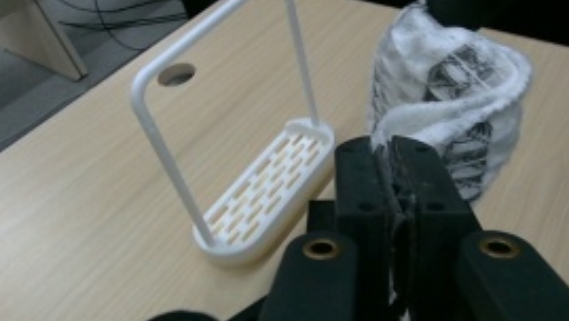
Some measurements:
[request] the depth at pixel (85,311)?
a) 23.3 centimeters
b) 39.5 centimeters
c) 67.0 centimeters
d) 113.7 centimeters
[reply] b)
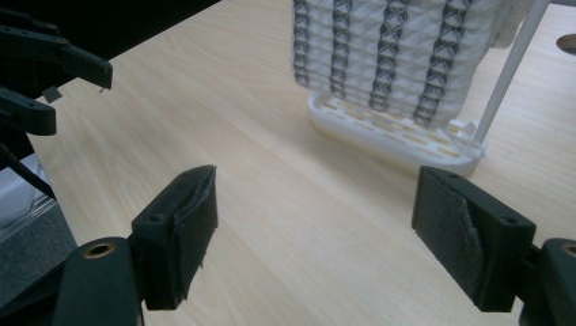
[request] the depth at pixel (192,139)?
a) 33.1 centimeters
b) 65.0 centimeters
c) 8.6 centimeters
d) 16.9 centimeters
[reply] a)
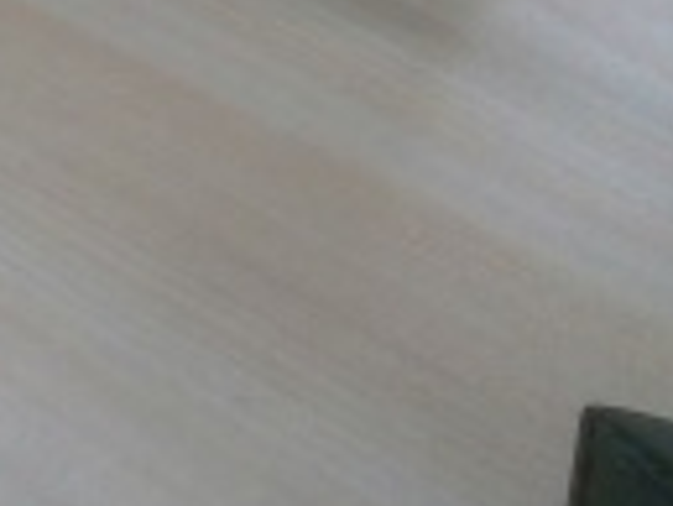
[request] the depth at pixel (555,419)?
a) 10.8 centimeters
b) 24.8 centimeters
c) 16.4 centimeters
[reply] c)
